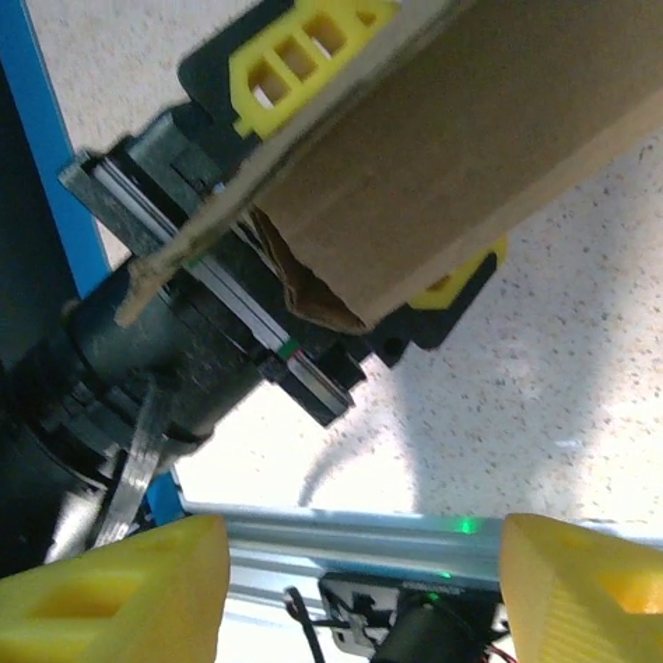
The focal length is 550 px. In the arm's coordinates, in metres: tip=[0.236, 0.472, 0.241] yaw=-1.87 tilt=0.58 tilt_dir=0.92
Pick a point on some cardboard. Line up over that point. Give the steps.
Cardboard: at (532, 91)
Spot straight below the gripper: (595, 308)
Error right in the picture ≈ 0.012 m, ignoring height (the point only appears left of the landing spot because of the viewpoint)
Error up in the picture ≈ 0.076 m
Picture right, in the arm's axes = (cos(yaw), sin(yaw)) = (cos(-1.87), sin(-1.87)) = (-0.295, -0.956)
Picture up, in the arm's axes = (-sin(yaw), cos(yaw)) = (0.956, -0.295)
Move = error right × picture right + error up × picture up = 0.012 × (-0.295, -0.956) + 0.076 × (0.956, -0.295) = (0.069, -0.034) m
New position = tip + move = (0.236, 0.472) + (0.069, -0.034) = (0.305, 0.438) m
Distance to move = √(0.069² + (-0.034)²) = 0.077 m
Already lined up (within 0.02 m)? 0.077 ≥ 0.02, so no
